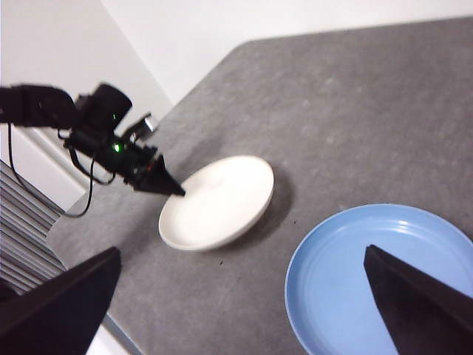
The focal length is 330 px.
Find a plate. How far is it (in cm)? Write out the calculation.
Location: (218, 200)
Opposite edges: (164, 241), (270, 167)
Size in the image = √((270 - 164)² + (241 - 167)²) = 129 px
Actual size ≈ 19.9 cm
Distance = focal length · actual size / size in the image = 330 · 19.9 / 129 = 50.9 cm
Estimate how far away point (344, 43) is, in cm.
75.3
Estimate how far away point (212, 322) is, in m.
0.422
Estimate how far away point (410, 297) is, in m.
0.094
